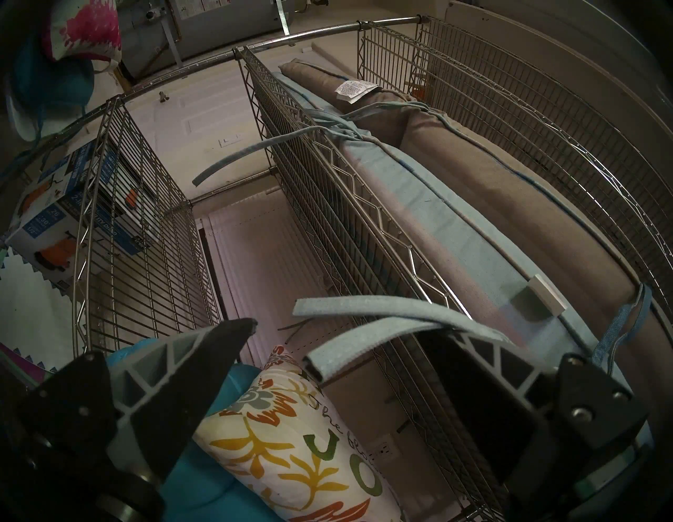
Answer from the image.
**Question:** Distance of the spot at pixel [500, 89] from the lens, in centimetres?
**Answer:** 43.4

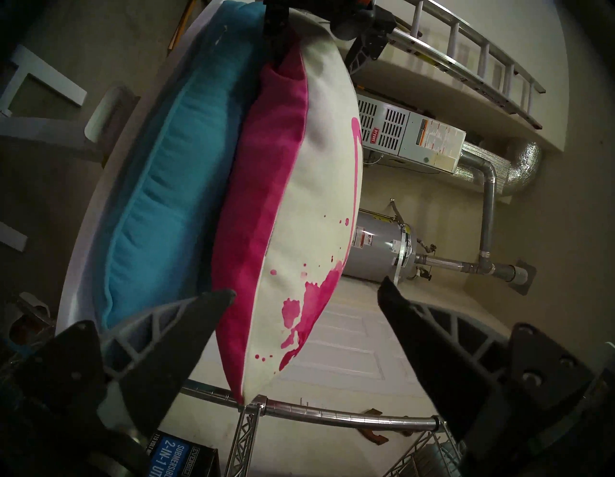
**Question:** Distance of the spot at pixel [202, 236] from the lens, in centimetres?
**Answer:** 22.6

